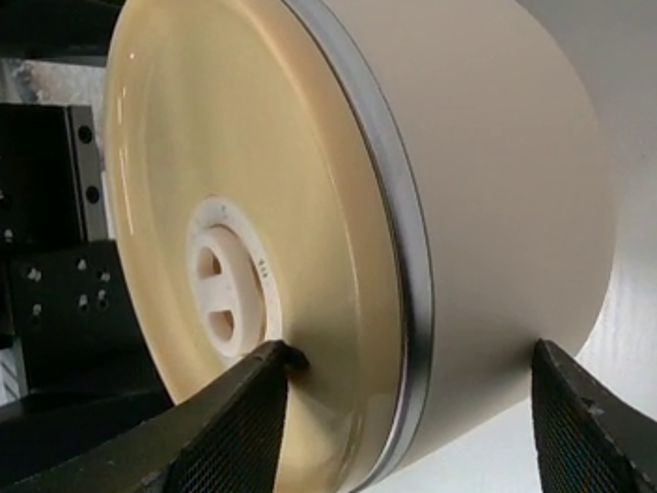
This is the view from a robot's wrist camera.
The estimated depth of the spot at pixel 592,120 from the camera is 144 mm.
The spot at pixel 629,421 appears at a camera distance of 96 mm.
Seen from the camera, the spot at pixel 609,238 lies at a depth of 149 mm.
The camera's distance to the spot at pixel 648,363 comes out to 216 mm.
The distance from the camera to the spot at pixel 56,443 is 206 mm.
